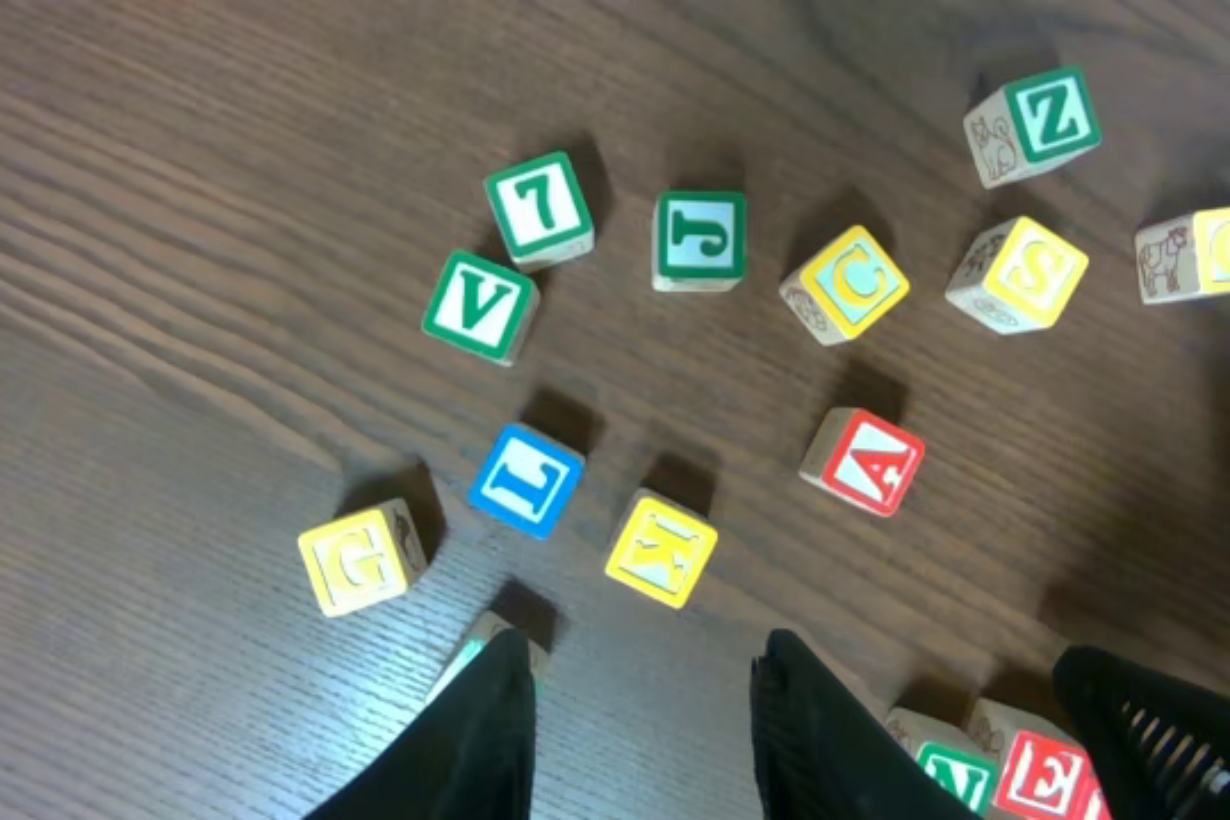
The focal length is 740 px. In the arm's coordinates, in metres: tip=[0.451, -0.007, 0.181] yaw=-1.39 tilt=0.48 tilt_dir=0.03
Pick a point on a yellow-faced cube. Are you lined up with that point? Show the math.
Yellow-faced cube: at (363, 554)
Where the gripper would land: (597, 509)
Offset right in the image ≈ -0.079 m
Offset up in the image ≈ -0.012 m
Image right, in the arm's axes = (cos(yaw), sin(yaw)) = (cos(-1.39), sin(-1.39)) = (0.180, -0.984)
Image up, in the arm's axes = (-sin(yaw), cos(yaw)) = (0.984, 0.180)
Move = offset right × image right + offset up × image up = -0.079 × (0.180, -0.984) + (-0.012) × (0.984, 0.180) = (-0.026, 0.076) m
Goal = tip + move = (0.451, -0.007) + (-0.026, 0.076) = (0.425, 0.069) m
Distance to move = √((-0.026)² + 0.076²) = 0.080 m
Lined up (within 0.02 m)? 0.080 ≥ 0.02, so no
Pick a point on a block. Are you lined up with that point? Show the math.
Block: at (848, 285)
Where the gripper would land: (597, 509)
Offset right in the image ≈ 0.085 m
Offset up in the image ≈ 0.081 m
Image right, in the arm's axes = (cos(yaw), sin(yaw)) = (cos(-1.39), sin(-1.39)) = (0.180, -0.984)
Image up, in the arm's axes = (-sin(yaw), cos(yaw)) = (0.984, 0.180)
Move = offset right × image right + offset up × image up = 0.085 × (0.180, -0.984) + 0.081 × (0.984, 0.180) = (0.095, -0.069) m
Goal = tip + move = (0.451, -0.007) + (0.095, -0.069) = (0.546, -0.076) m
Distance to move = √(0.095² + (-0.069)²) = 0.117 m
Lined up (within 0.02 m)? 0.117 ≥ 0.02, so no
